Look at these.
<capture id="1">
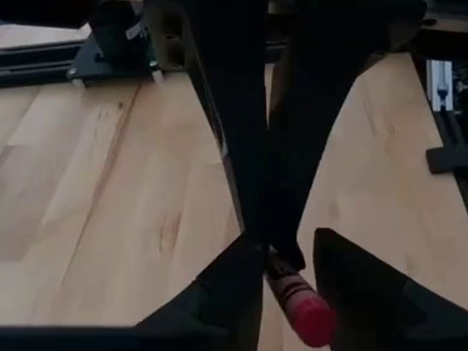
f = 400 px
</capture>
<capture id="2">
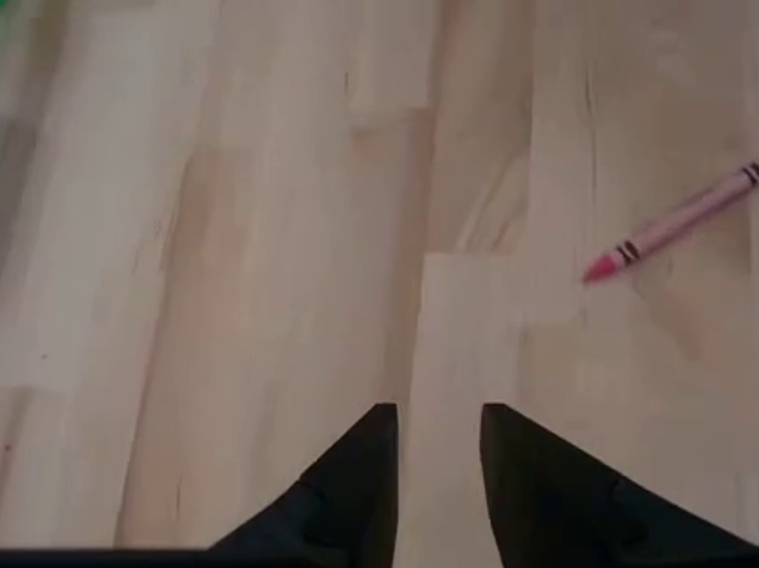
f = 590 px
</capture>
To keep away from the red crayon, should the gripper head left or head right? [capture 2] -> left
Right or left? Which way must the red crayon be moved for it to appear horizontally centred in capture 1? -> left
